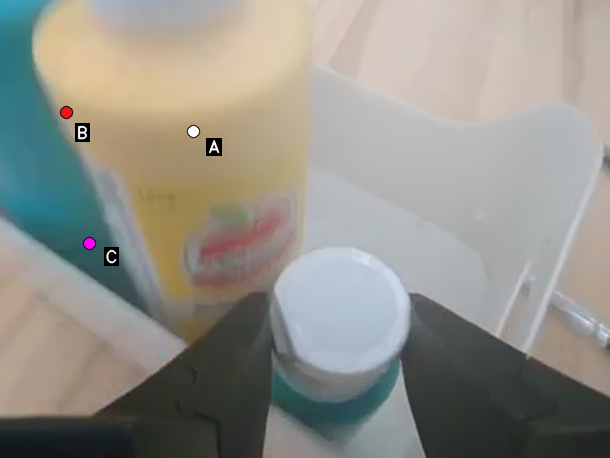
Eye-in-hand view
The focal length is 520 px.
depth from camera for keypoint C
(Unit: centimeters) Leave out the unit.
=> 14.6
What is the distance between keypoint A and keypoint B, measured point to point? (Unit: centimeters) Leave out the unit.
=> 2.1
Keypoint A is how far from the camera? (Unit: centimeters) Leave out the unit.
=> 8.3
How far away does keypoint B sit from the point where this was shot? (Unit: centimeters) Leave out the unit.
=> 8.3
